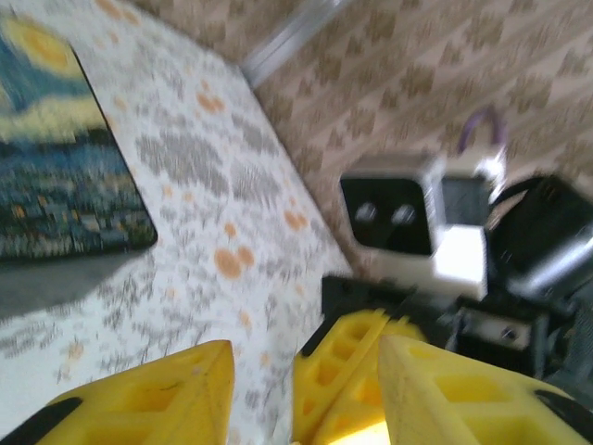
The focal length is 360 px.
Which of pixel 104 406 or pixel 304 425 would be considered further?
pixel 304 425

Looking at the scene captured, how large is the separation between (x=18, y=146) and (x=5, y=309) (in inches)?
3.92

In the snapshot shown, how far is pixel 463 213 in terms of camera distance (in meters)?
0.162

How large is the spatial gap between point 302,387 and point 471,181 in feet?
0.357

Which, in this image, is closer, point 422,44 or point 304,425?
point 304,425

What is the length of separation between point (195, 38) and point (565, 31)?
25.91 inches

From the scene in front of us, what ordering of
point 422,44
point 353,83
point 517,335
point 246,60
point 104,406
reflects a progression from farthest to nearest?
point 246,60 > point 353,83 > point 422,44 > point 517,335 > point 104,406

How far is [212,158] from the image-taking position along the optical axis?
514mm

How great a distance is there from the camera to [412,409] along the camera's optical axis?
66mm

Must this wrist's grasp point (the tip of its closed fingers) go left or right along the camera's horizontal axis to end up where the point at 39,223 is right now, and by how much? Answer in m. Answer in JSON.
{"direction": "left", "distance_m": 0.129}

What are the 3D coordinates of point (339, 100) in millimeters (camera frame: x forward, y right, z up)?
(775, 86, 263)

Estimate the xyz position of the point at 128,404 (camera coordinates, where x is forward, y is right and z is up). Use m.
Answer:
(0.068, -0.033, -0.035)

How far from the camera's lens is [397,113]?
72.2 centimetres

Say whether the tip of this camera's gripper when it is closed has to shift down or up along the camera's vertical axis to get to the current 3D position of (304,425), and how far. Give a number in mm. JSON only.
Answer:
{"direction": "down", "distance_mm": 30}

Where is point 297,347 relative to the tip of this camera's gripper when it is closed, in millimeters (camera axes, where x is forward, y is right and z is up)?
(347, -4, -117)

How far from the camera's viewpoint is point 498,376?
0.224 feet

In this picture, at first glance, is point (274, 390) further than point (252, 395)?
Yes

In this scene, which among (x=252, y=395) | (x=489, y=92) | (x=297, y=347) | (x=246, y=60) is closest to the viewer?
(x=252, y=395)

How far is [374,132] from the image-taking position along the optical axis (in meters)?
0.743

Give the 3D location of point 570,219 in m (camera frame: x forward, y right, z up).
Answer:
(0.188, 0.143, 0.002)

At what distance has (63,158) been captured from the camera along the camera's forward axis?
0.206m

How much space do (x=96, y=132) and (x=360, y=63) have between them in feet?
2.097

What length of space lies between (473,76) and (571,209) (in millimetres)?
569

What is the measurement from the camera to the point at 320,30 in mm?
789

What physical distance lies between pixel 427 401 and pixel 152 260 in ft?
1.026

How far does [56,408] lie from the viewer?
62 mm

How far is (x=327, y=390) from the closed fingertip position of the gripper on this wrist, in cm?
4.1
